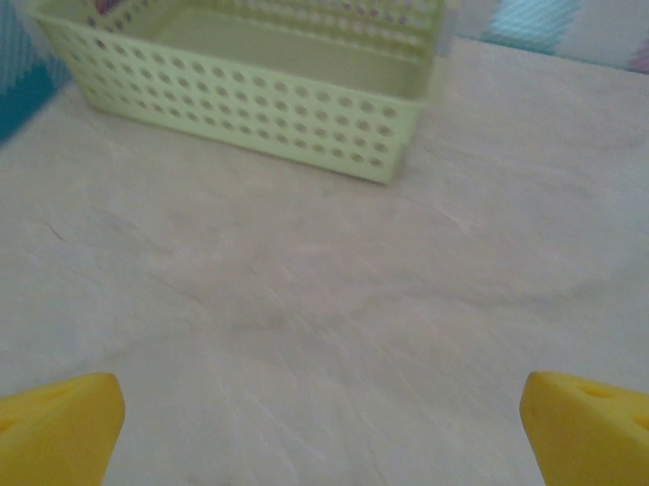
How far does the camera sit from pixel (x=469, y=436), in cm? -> Roughly 21.6 centimetres from the viewpoint.
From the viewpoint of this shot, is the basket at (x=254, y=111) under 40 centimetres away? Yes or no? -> yes
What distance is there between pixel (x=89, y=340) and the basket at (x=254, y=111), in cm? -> It comes to 18.5 centimetres.
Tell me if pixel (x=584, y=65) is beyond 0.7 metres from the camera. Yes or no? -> no
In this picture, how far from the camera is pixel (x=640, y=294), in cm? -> About 27.8 centimetres from the camera.
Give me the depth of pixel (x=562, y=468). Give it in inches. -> The depth is 3.1 inches.
